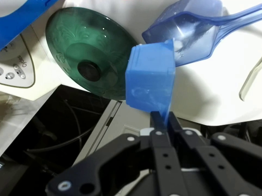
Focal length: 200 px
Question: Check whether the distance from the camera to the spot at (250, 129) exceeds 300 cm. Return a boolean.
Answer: False

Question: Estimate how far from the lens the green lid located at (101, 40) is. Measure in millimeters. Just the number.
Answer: 359

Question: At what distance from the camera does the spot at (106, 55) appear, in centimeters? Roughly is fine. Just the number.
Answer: 38

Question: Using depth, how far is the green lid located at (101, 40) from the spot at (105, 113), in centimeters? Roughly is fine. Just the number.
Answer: 145

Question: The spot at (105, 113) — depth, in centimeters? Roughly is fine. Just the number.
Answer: 177

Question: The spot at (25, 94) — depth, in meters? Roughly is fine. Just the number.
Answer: 0.50

